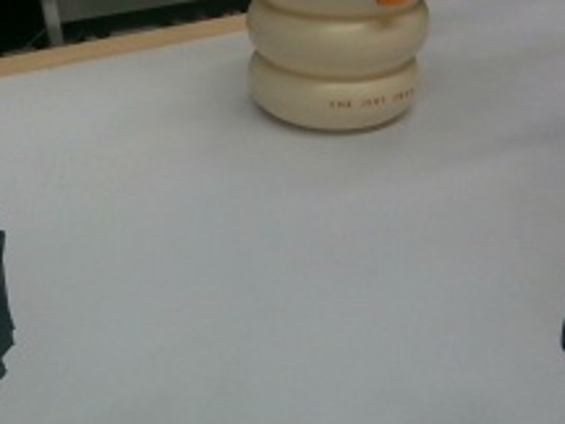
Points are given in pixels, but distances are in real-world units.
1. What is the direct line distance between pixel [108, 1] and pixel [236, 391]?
approximately 1721mm
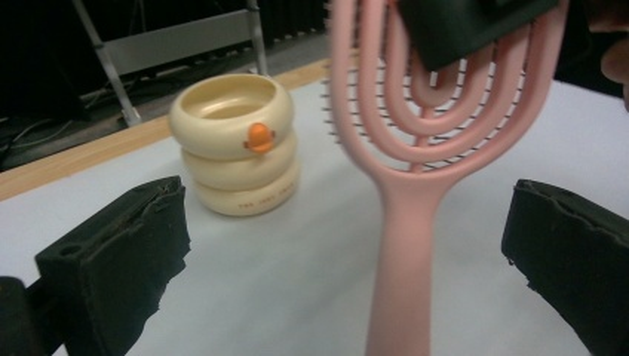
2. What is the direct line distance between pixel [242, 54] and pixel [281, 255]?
approximately 2120mm
